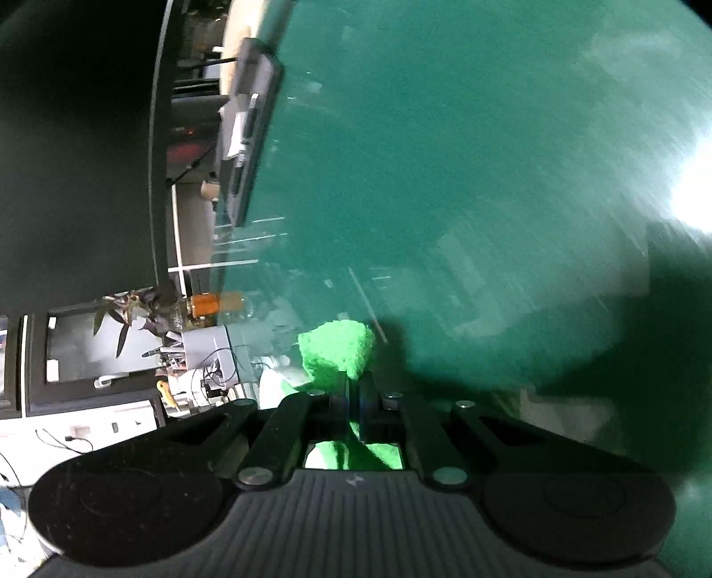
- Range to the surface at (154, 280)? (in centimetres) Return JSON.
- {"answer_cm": 46.6}
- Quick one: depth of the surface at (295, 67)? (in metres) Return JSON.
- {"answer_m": 0.237}
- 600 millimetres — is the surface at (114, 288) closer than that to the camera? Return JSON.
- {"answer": true}
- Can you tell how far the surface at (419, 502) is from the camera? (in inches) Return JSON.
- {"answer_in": 2.0}
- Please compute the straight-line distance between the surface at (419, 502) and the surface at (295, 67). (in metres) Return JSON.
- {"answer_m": 0.313}
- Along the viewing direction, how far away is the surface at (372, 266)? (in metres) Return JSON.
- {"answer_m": 0.184}
